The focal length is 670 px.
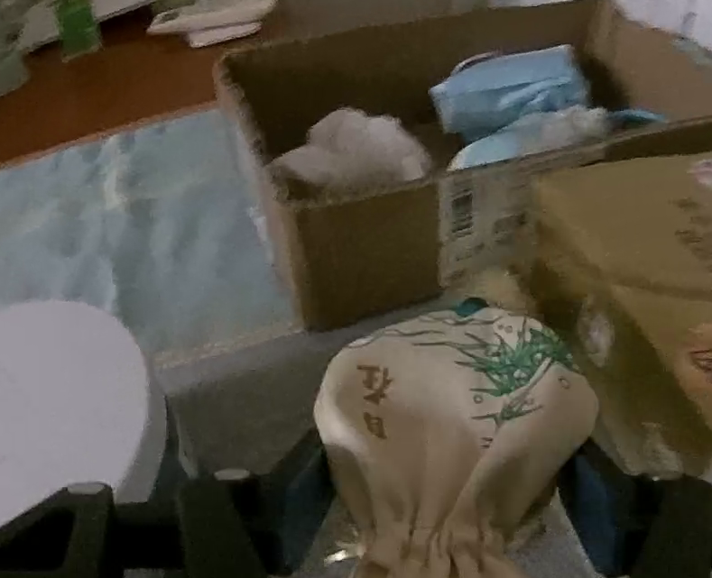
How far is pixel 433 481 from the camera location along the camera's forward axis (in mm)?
127

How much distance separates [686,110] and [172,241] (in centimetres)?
27.1

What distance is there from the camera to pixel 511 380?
0.14 m

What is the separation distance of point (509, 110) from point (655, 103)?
0.08 m

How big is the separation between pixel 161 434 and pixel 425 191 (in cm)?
12.5

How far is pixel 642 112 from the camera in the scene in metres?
0.33

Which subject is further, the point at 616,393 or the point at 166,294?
the point at 166,294

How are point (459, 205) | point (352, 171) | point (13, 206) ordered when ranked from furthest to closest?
1. point (13, 206)
2. point (352, 171)
3. point (459, 205)

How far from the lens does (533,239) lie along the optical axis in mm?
252

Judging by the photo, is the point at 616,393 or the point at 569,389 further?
the point at 616,393

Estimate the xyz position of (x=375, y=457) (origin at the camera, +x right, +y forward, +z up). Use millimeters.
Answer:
(3, 131, -33)

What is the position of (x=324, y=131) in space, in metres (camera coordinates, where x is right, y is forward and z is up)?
(-0.016, 0.306, 0.072)

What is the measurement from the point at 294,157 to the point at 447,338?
0.558 ft

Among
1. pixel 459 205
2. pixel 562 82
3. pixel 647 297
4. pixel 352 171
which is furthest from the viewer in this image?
pixel 562 82

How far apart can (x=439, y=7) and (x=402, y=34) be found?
0.71 meters

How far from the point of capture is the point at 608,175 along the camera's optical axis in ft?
0.78

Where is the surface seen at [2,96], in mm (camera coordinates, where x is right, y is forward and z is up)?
(-386, 633, 201)

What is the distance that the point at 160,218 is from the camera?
345 mm

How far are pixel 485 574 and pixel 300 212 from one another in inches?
5.77

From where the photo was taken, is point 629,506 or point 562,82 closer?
point 629,506

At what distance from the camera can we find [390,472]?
0.13 meters

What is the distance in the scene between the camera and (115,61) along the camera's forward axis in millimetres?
654

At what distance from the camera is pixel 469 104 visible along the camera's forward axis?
33.5 centimetres
